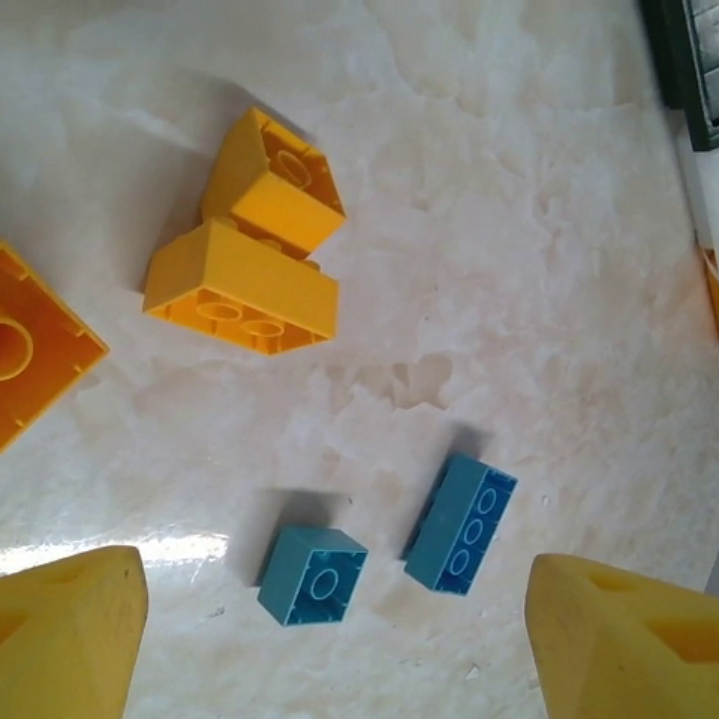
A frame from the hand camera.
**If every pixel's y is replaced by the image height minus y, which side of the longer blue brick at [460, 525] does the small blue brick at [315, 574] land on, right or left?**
left

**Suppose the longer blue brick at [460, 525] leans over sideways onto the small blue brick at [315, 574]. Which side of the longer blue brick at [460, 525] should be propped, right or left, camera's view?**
left

